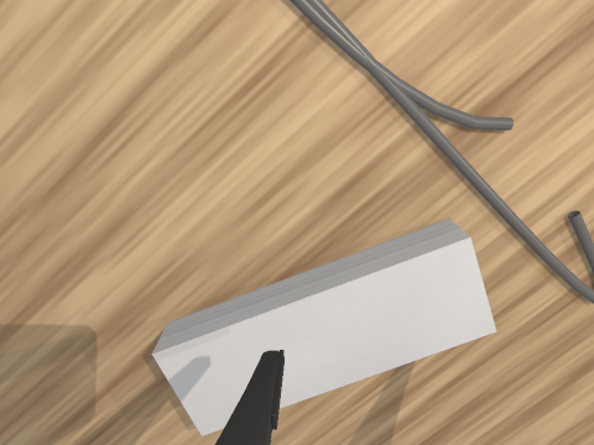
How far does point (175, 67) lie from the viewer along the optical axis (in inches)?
6.77

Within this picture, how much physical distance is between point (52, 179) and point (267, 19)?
111 mm

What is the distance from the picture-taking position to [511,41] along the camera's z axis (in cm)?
17.0

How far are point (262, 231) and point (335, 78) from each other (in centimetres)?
7.3

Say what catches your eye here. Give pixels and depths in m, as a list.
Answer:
- block [331, 323]: 0.180 m

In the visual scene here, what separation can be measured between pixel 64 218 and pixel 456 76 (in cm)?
17.7

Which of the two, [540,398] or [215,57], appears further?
[540,398]

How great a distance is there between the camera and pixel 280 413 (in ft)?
0.742

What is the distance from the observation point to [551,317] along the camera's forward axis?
0.211 m

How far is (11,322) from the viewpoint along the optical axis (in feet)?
0.677

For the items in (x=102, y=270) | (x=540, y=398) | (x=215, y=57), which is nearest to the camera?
(x=215, y=57)

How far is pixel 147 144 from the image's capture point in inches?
7.14

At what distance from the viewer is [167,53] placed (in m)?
0.170

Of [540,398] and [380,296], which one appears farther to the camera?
[540,398]

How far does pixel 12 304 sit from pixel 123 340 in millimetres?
51

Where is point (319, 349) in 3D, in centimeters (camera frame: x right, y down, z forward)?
(1.0, 5.5, 18.4)

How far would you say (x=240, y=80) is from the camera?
0.174 metres

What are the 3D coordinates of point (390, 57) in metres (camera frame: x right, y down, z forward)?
(0.038, -0.067, 0.171)
